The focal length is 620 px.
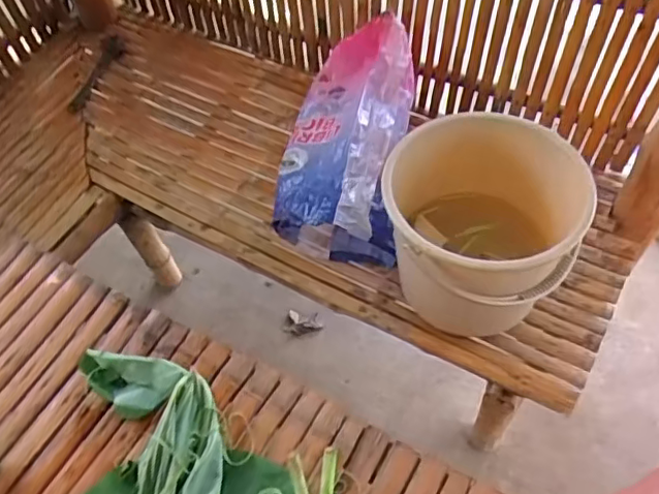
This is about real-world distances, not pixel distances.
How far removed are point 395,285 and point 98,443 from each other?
2.086 feet

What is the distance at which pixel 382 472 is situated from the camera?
0.65 metres

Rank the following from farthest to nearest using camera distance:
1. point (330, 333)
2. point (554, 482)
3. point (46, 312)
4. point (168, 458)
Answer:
1. point (330, 333)
2. point (554, 482)
3. point (46, 312)
4. point (168, 458)

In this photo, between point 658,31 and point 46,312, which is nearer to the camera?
point 46,312

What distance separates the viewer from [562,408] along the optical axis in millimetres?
1041

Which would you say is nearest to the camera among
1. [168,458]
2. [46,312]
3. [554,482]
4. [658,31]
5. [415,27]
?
[168,458]

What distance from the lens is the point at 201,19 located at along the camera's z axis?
1561 mm

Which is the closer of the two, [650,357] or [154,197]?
[154,197]

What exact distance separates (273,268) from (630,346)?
0.94 m

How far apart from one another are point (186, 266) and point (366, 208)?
76.0 centimetres

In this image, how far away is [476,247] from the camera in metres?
1.12

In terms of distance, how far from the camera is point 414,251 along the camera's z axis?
0.89m

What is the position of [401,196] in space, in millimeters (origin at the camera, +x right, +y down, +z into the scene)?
(133, -93, 1139)

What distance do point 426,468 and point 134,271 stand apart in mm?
1213

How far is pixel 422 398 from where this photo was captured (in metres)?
1.51

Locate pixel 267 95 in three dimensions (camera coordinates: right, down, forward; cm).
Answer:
(-15.2, -36.8, 149.9)

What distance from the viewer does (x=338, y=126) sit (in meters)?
1.21

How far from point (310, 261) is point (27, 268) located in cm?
54.3

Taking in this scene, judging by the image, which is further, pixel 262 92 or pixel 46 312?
pixel 262 92

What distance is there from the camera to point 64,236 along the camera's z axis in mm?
1304

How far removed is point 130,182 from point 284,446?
873 millimetres

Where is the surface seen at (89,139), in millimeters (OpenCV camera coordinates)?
(-551, -248, 1414)

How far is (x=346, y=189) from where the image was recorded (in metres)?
1.09
